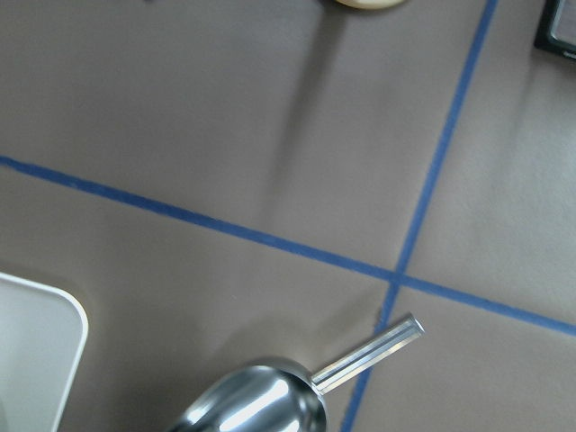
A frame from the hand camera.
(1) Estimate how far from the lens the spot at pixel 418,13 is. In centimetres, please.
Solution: Roughly 36.0 cm.
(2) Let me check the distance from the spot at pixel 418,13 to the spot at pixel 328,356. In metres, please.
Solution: My estimate is 0.311 m.
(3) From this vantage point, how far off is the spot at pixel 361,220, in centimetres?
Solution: It's roughly 36.8 cm from the lens.
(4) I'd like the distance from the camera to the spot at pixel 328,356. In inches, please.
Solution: About 14.7 in from the camera.
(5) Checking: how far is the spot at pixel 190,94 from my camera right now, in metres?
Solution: Depth: 0.347 m.
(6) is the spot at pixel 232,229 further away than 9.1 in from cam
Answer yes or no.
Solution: yes
